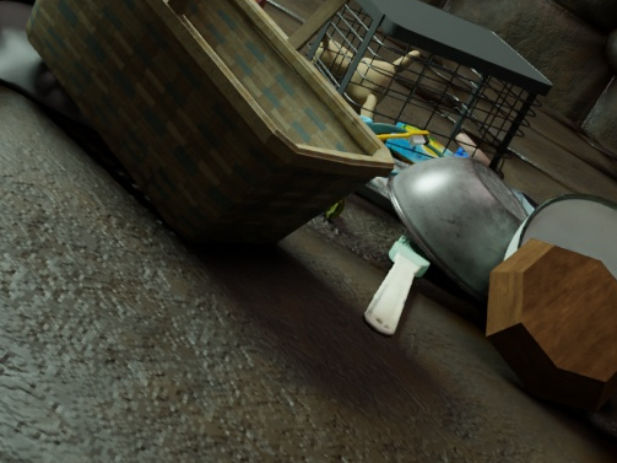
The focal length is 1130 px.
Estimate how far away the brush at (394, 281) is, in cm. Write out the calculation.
Opposite edges: (413, 248), (372, 328)
Real size across the view ≈ 6.7 cm
Apparent size = √((413 − 372)² + (328 − 248)²) = 90 px
Distance = focal length × real size / apparent size = 1130 × 6.7 / 90 = 84.1 cm
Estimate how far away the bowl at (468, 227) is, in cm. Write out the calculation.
Opposite edges: (400, 169), (502, 260)
Real size across the view ≈ 11.7 cm
Apparent size = √((502 − 400)² + (260 − 169)²) = 137 px
Distance = focal length × real size / apparent size = 1130 × 11.7 / 137 = 96.5 cm
